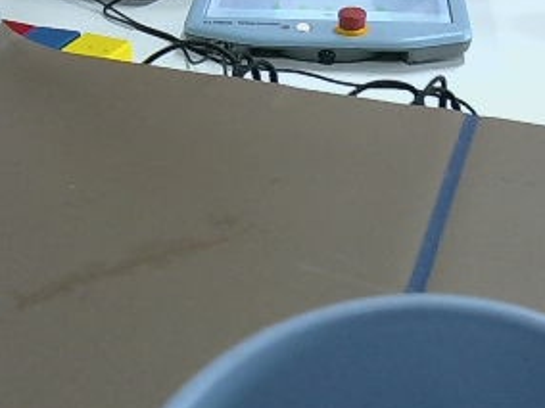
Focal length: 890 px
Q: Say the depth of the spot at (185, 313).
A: 45.3 centimeters
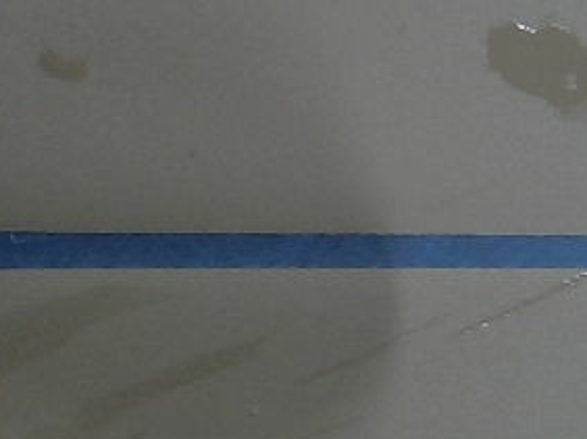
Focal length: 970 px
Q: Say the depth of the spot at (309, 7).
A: 27.3 centimeters
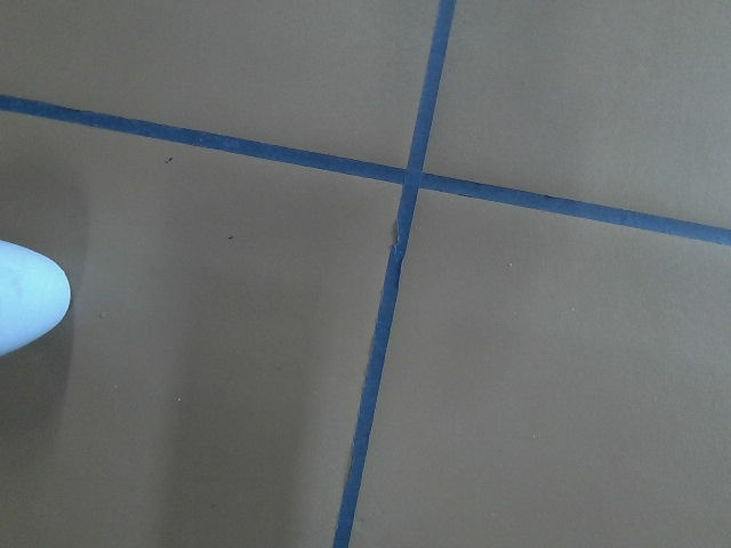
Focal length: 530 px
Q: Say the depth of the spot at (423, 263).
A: 34.4 centimeters
